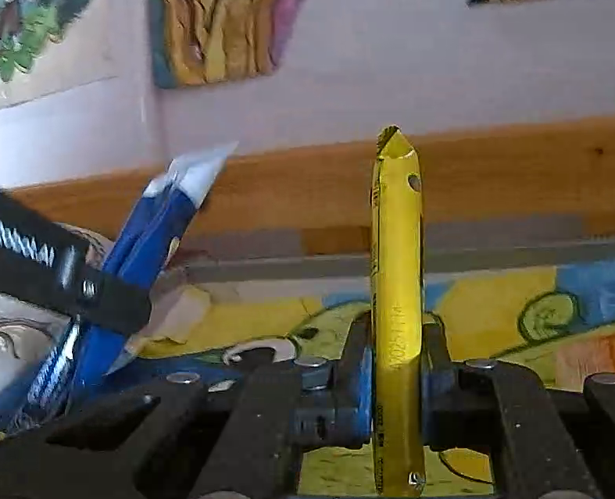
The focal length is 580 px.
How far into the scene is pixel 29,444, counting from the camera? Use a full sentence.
In this image, the depth of pixel 29,444 is roughly 0.069 meters.

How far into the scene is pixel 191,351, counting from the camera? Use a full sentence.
In this image, the depth of pixel 191,351 is roughly 0.379 meters.

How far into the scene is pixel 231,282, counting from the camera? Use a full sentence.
In this image, the depth of pixel 231,282 is roughly 0.427 meters.

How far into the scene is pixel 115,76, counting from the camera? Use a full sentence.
In this image, the depth of pixel 115,76 is roughly 0.528 meters.

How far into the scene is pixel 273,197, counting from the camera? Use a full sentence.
In this image, the depth of pixel 273,197 is roughly 0.405 meters.

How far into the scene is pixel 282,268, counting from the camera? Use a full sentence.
In this image, the depth of pixel 282,268 is roughly 0.407 meters.

